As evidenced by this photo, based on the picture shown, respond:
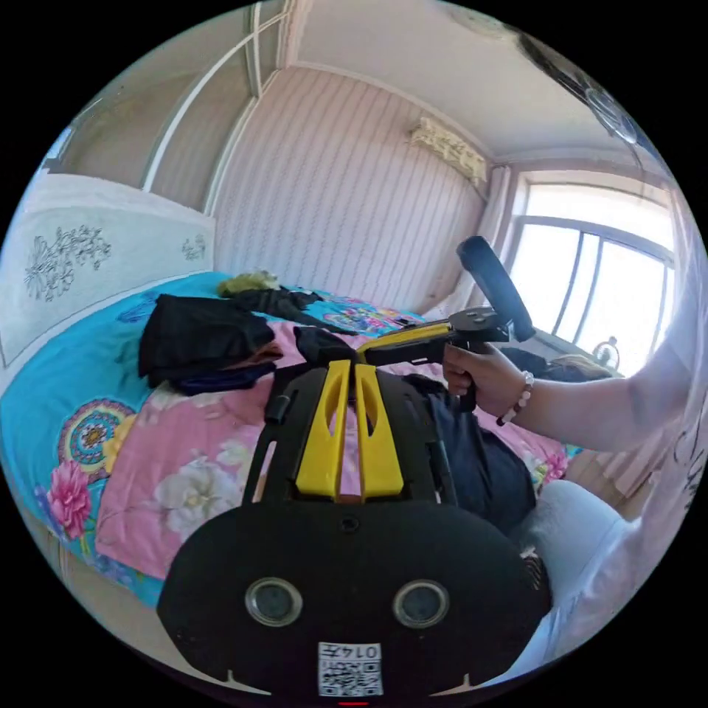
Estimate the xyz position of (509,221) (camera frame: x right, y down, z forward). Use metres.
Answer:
(2.030, -1.841, 1.915)

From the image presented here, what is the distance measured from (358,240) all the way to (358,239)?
0.017 metres

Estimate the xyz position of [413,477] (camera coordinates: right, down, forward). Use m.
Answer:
(0.020, 0.040, 0.063)

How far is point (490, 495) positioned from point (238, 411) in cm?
57.9

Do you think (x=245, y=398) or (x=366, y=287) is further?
(x=366, y=287)

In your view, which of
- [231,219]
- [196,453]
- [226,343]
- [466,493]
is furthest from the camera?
[231,219]

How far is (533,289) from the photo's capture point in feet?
6.240

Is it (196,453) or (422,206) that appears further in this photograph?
(422,206)

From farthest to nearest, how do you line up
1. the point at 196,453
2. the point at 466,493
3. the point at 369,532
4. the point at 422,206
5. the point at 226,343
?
the point at 422,206 > the point at 226,343 > the point at 466,493 > the point at 196,453 > the point at 369,532

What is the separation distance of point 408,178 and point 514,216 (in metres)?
1.545

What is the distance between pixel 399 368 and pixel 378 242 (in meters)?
1.929

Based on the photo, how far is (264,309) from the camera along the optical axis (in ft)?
3.424

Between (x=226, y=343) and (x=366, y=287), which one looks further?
(x=366, y=287)

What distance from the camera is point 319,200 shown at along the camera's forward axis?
5.827 feet

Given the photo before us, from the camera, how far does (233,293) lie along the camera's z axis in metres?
1.119

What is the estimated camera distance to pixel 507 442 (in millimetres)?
541

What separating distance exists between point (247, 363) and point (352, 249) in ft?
6.798

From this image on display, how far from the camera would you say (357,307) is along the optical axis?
1.908m

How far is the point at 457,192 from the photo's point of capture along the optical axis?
2.014 metres

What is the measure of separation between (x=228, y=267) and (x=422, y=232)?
7.523ft

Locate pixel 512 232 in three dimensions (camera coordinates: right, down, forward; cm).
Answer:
(215.1, -175.5, 202.2)

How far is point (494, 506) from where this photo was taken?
333 millimetres

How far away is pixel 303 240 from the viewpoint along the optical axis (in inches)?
76.73
